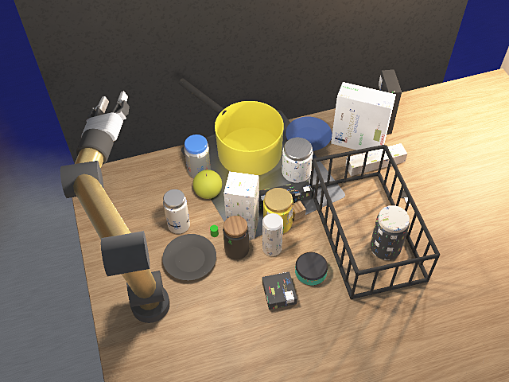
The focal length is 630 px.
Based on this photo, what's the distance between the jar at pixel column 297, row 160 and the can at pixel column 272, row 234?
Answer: 0.26 m
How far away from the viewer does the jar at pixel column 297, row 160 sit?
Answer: 1.77 m
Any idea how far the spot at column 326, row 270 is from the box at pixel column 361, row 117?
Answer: 0.47 m
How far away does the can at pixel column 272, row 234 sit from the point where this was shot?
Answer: 1.62 m
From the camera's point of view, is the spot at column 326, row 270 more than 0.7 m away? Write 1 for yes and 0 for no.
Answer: 1
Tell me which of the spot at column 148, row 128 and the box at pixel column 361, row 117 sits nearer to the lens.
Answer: the box at pixel column 361, row 117
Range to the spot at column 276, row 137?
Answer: 1.95 m
